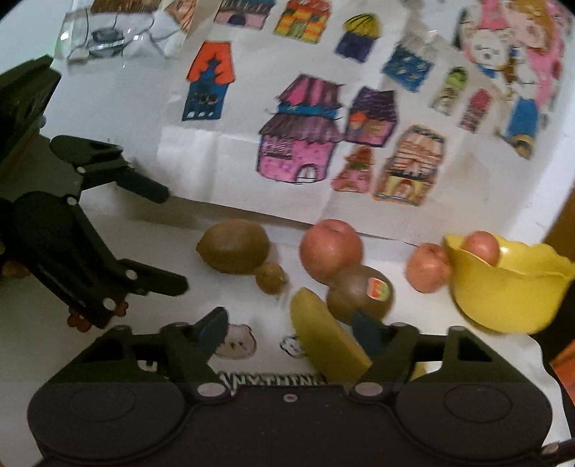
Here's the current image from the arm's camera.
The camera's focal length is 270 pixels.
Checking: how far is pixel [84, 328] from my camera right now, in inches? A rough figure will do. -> 6
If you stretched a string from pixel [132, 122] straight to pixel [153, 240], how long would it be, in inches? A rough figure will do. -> 5
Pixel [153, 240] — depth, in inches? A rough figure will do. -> 10
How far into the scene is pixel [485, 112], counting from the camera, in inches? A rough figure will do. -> 9
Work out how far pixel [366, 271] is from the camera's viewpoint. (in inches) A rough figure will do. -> 9
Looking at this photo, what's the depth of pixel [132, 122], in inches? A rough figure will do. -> 8
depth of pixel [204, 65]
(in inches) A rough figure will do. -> 7
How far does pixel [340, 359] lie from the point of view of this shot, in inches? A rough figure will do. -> 7
